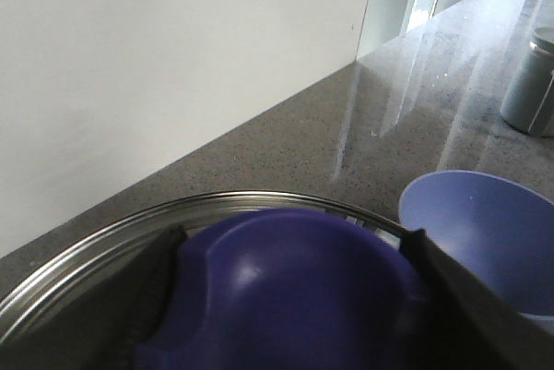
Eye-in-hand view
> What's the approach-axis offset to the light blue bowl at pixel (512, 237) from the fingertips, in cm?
23.8 centimetres.
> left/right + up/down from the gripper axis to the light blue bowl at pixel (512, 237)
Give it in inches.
7.5 inches right, then 6.0 inches down.
